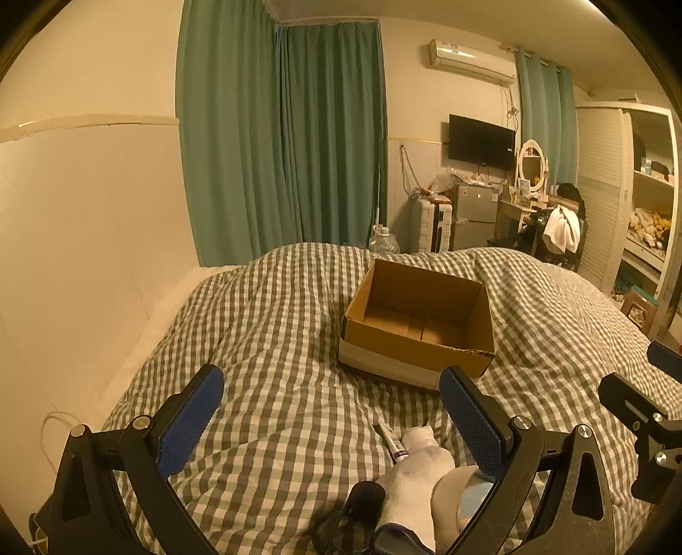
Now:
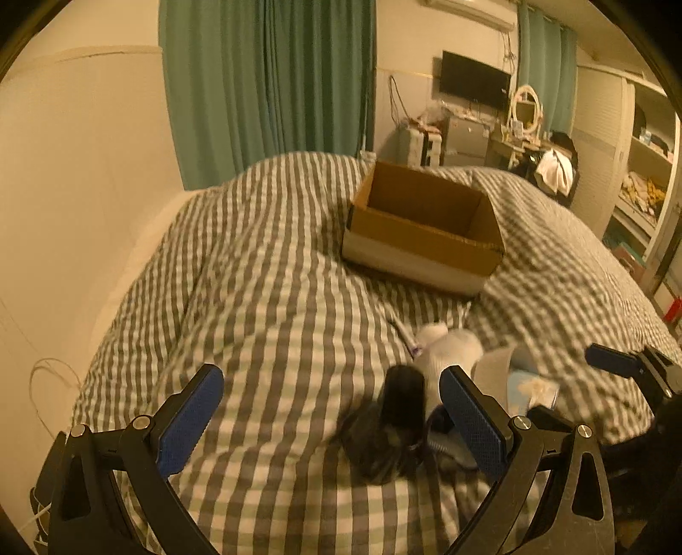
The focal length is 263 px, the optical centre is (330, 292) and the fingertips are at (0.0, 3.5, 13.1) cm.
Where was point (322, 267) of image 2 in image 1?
[316, 377]
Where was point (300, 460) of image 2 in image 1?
[276, 545]
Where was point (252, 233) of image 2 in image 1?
[254, 337]
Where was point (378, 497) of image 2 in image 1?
out of view
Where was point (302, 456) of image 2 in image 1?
[278, 543]
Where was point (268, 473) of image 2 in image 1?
[250, 551]
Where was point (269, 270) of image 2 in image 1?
[265, 381]
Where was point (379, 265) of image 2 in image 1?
[372, 370]
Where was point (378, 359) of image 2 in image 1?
[355, 468]
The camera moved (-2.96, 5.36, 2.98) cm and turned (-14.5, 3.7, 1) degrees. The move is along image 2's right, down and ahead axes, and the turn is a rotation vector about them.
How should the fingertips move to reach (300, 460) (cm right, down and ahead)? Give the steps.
Same point in image 1: (276, 545)
Lens distortion: too large to triangulate
Estimated depth ≈ 14.2 cm
Right of the camera ≈ -1.9 cm
Down from the camera ≈ 10.7 cm
From the fingertips = (right, down, depth) - fingertips = (-1.9, 10.7, 14.2) - (0.0, 3.5, 13.1) = (-1.9, 7.2, 1.1) cm
Is that point where the fingertips would close? no
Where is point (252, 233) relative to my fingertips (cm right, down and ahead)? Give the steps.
Same point in image 1: (254, 337)
Lens distortion: too large to triangulate
Estimated depth ≈ 33.9 cm
Right of the camera ≈ -10.6 cm
Down from the camera ≈ -8.0 cm
From the fingertips = (right, down, depth) - fingertips = (-10.6, -8.0, 33.9) - (0.0, 3.5, 13.1) = (-10.6, -11.5, 20.8) cm
Is that point where the fingertips would close? no
